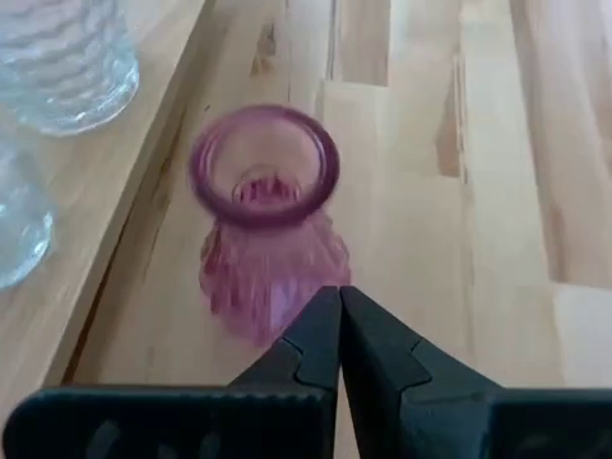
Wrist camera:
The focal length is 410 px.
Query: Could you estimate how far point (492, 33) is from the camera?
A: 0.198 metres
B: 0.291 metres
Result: B
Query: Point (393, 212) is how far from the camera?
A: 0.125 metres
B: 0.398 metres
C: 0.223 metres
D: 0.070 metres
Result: C
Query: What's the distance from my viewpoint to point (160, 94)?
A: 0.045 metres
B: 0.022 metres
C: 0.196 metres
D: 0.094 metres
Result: C
